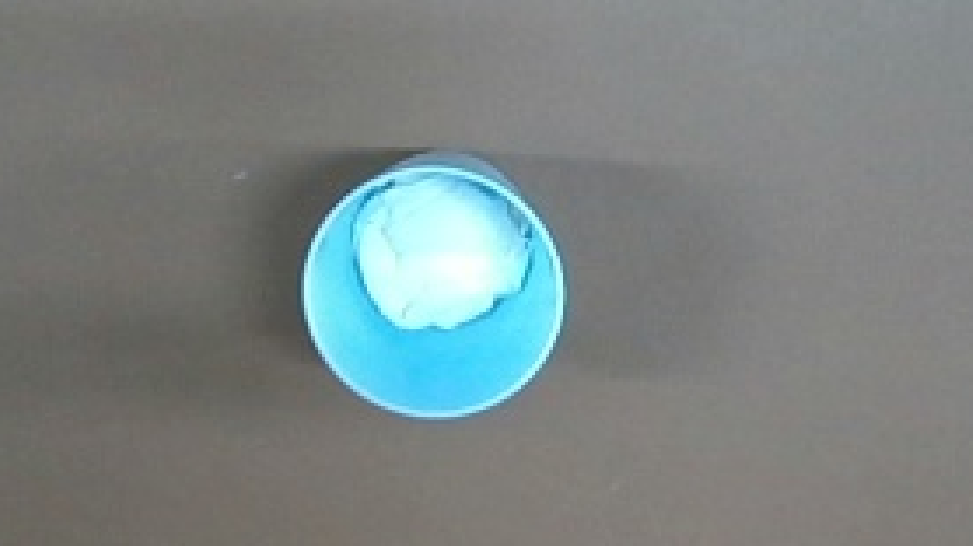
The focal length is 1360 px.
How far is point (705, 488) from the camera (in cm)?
50.4
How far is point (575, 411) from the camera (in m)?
0.494
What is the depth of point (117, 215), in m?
0.471
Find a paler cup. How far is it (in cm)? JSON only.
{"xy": [435, 285], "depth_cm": 45.8}
